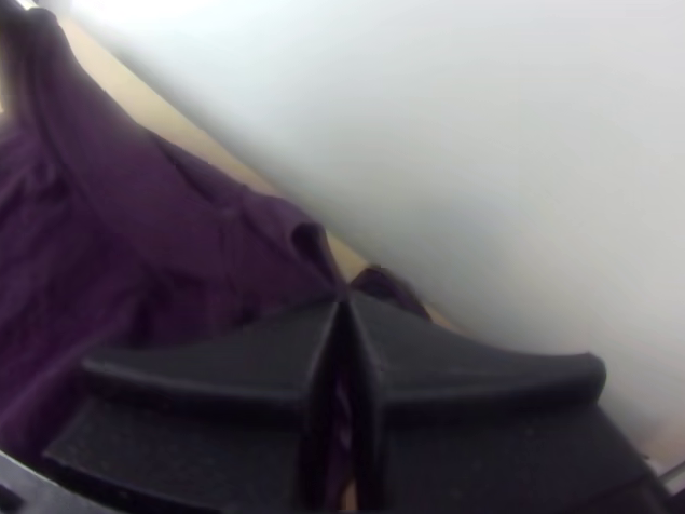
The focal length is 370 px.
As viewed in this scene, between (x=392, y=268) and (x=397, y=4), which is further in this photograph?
(x=392, y=268)

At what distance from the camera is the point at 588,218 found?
322mm

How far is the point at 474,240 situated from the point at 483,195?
0.181ft

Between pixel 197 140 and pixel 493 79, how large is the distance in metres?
0.310

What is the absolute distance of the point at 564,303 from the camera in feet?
1.245

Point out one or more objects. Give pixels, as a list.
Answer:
- shirt (153, 204)

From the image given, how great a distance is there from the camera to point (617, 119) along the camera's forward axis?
260 mm

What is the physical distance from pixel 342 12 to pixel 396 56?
8.2 cm

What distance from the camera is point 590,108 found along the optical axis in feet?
0.885

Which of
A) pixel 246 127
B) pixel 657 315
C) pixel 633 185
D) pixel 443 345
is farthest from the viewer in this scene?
pixel 246 127

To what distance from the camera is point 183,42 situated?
1.559 ft

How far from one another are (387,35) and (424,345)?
36.8cm

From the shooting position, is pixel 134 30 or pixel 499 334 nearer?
pixel 499 334

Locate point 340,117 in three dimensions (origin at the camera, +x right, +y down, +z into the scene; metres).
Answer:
(-0.003, -0.162, 0.409)

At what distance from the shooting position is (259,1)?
14.95 inches

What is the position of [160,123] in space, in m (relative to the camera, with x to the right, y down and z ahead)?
(-0.202, -0.140, 0.352)

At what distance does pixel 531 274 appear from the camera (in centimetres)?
38.5

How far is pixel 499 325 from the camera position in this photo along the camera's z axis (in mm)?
438
